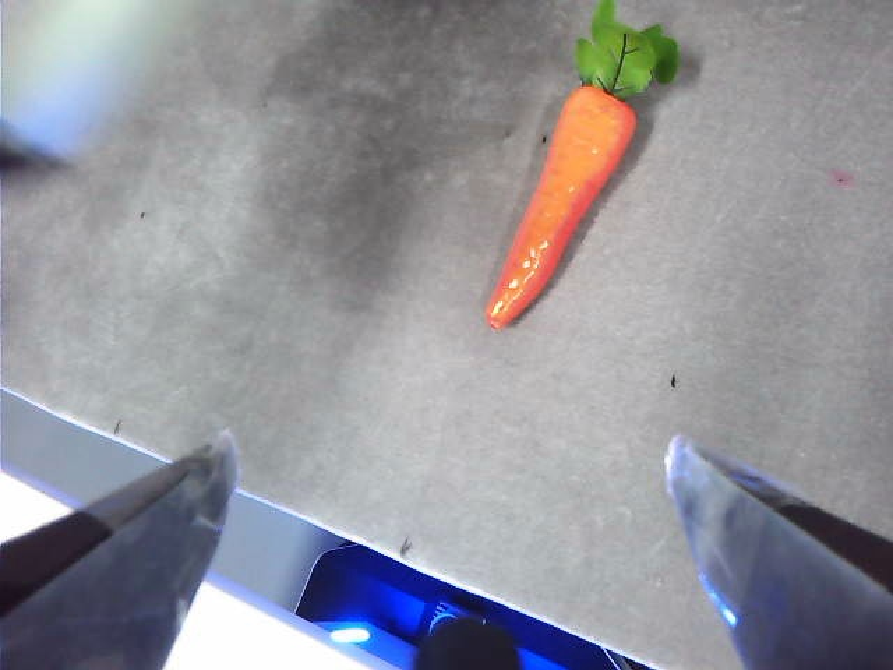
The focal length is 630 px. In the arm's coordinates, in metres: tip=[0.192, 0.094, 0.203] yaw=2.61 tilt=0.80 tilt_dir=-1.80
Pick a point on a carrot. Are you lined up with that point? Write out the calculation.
Carrot: pixel (596, 124)
Spot straight below the gripper: (569, 530)
Offset right in the picture ≈ 0.032 m
Offset up in the picture ≈ 0.202 m
Picture right, in the arm's axes = (cos(yaw), sin(yaw)) = (cos(2.61), sin(2.61)) = (-0.862, 0.507)
Picture up, in the arm's axes = (-sin(yaw), cos(yaw)) = (-0.507, -0.862)
Move = offset right × picture right + offset up × picture up = 0.032 × (-0.862, 0.507) + 0.202 × (-0.507, -0.862) = (-0.130, -0.158) m
Goal = tip + move = (0.192, 0.094) + (-0.130, -0.158) = (0.062, -0.064) m
Distance to move = √((-0.130)² + (-0.158)²) = 0.205 m
Lined up (within 0.02 m)? 0.205 ≥ 0.02, so no
